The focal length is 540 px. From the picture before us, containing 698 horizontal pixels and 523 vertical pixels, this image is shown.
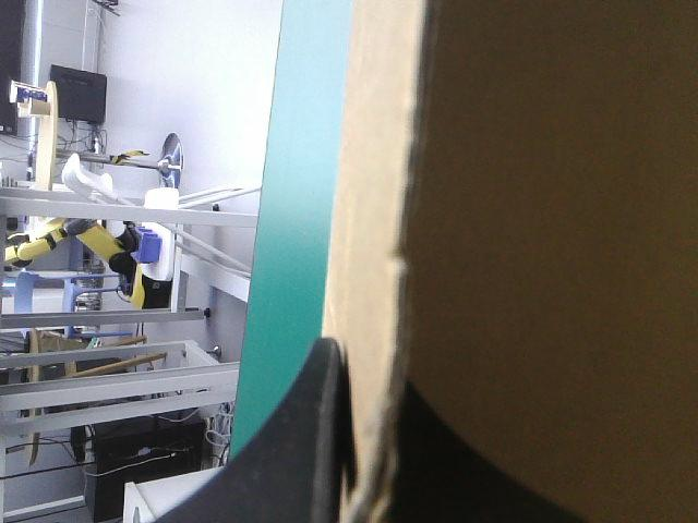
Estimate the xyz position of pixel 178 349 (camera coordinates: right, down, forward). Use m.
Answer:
(-0.790, 0.545, 2.572)

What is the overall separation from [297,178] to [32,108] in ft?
9.189

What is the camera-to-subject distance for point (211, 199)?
7.334ft

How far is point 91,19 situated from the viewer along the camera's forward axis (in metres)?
4.411

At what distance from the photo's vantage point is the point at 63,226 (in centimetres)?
267.2

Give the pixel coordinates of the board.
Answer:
[524,217]

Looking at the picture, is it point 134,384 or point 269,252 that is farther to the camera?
point 134,384

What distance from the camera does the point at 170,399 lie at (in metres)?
1.905

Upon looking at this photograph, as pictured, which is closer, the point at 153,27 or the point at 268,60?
the point at 268,60

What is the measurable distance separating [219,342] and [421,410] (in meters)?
2.471

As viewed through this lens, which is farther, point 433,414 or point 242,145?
point 242,145

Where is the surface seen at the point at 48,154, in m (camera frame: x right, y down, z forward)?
(-1.472, -0.402, 2.708)

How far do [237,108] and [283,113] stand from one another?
2132mm

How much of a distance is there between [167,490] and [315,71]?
5.265ft

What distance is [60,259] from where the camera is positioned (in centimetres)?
349.4

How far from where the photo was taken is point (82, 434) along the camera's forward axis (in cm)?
200.1

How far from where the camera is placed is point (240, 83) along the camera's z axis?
2.533 meters

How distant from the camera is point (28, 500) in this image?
2.088 m
